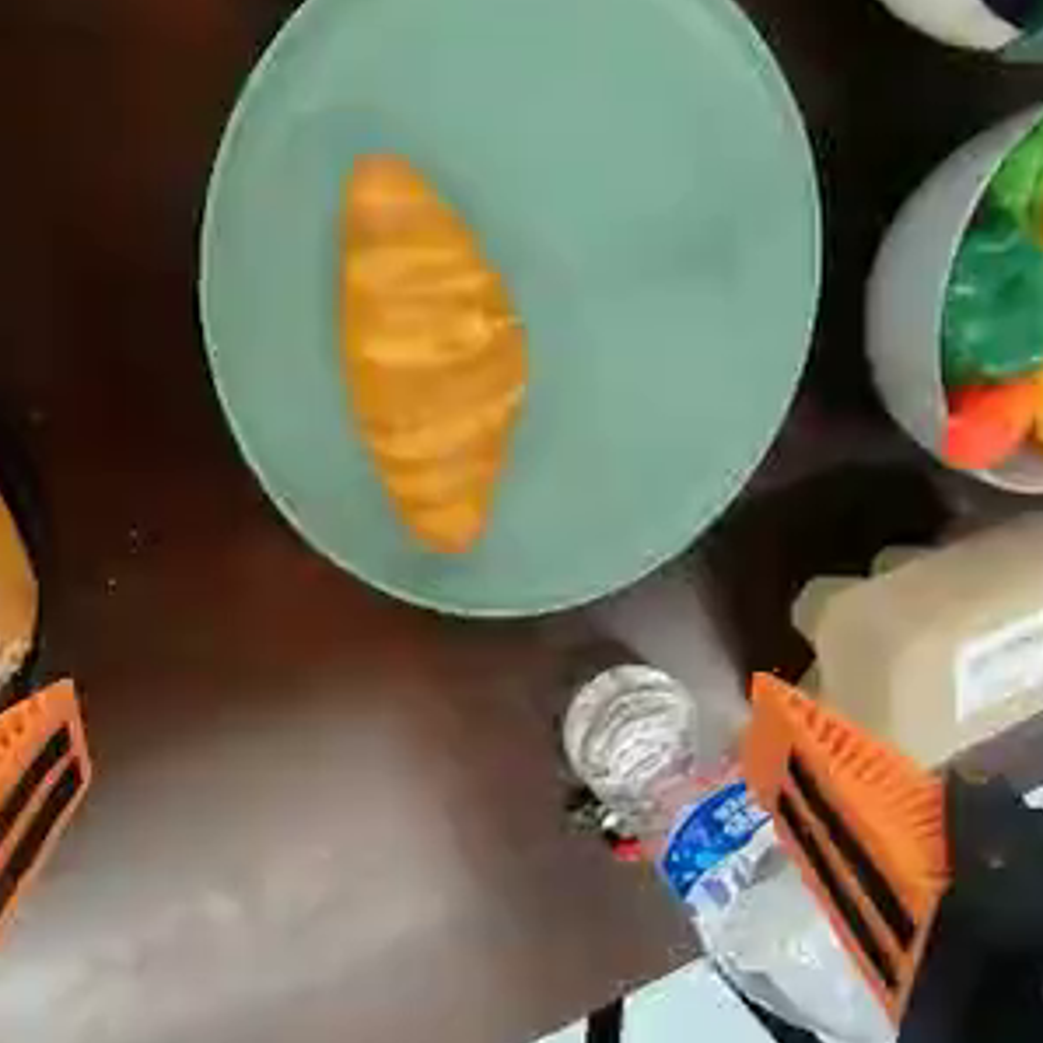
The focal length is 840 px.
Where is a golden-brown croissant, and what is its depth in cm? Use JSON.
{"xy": [432, 358], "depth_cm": 27.9}
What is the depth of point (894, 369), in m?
0.352
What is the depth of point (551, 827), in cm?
40.8
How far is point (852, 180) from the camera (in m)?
0.365
